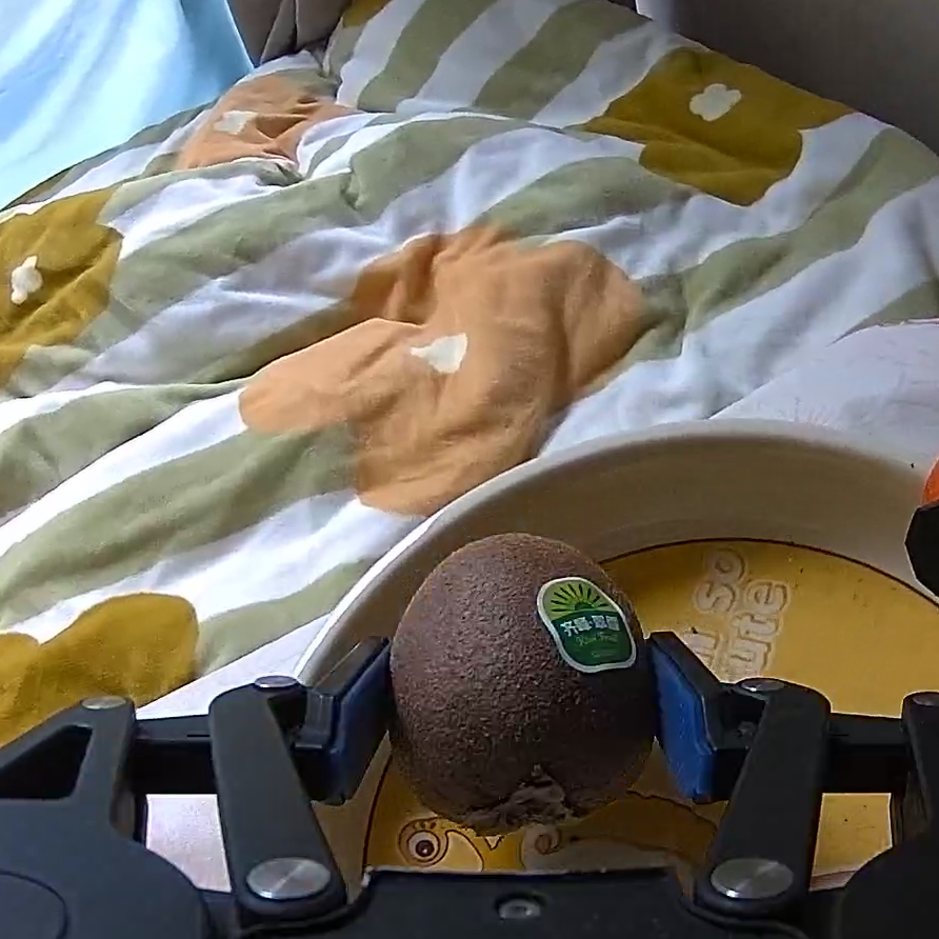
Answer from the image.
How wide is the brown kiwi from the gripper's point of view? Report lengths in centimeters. approximately 4.4cm
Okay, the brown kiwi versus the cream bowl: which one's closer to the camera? the brown kiwi
